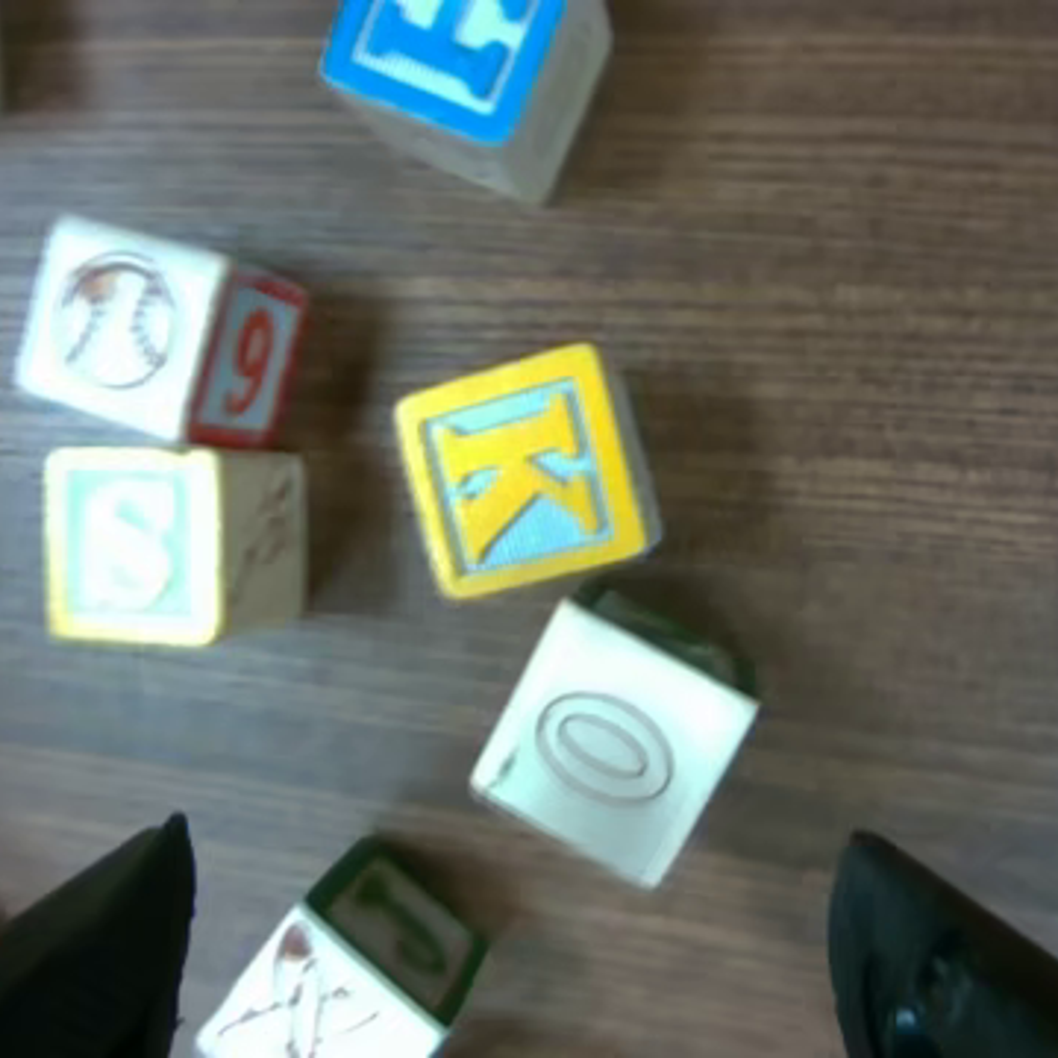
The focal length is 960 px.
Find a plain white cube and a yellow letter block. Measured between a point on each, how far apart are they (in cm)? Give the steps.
Plain white cube: at (621, 730), depth ≈ 13.1 cm
Yellow letter block: at (524, 454), depth ≈ 13.0 cm
Difference across the image ≈ 4.0 cm
Depth difference = 13.1 - 13.0 = 0.1 cm
Distance = sqrt(difference across the image^2 + depth difference^2) = sqrt(4.0^2 + 0.1^2) = 4.0 cm
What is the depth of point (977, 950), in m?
0.07
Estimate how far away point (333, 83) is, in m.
0.13
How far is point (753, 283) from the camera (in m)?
0.15
